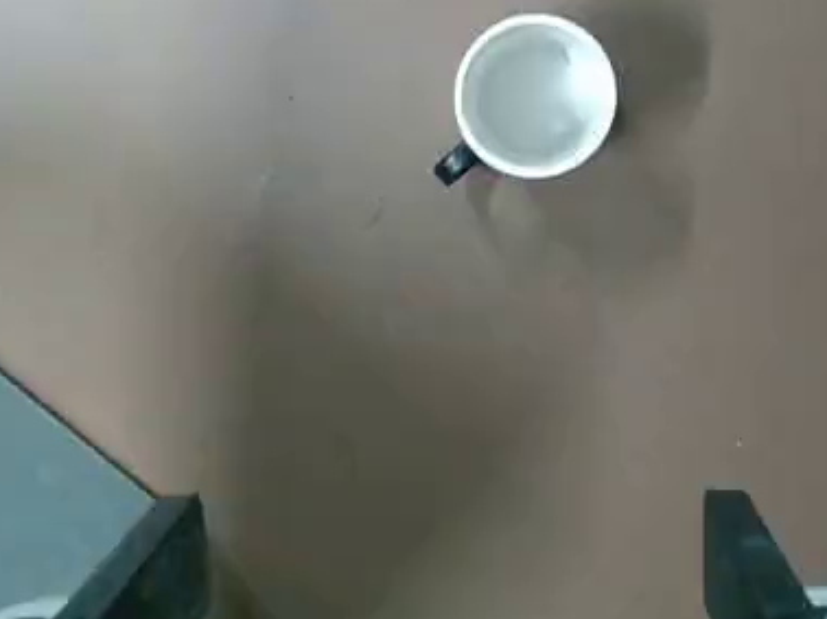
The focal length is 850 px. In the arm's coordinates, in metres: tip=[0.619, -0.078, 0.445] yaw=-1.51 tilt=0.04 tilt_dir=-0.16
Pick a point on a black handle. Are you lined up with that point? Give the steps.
Black handle: at (456, 165)
Where the gripper would land: (493, 235)
Gap right in the picture ≈ -0.022 m
Gap up in the picture ≈ 0.050 m
Picture right, in the arm's axes = (cos(yaw), sin(yaw)) = (cos(-1.51), sin(-1.51)) = (0.061, -0.998)
Picture up, in the arm's axes = (-sin(yaw), cos(yaw)) = (0.998, 0.061)
Move = gap right × picture right + gap up × picture up = -0.022 × (0.061, -0.998) + 0.050 × (0.998, 0.061) = (0.049, 0.025) m
New position = tip + move = (0.619, -0.078) + (0.049, 0.025) = (0.668, -0.053) m
Length of the move = √(0.049² + 0.025²) = 0.055 m
Lined up (within 0.02 m)? 0.055 ≥ 0.02, so no
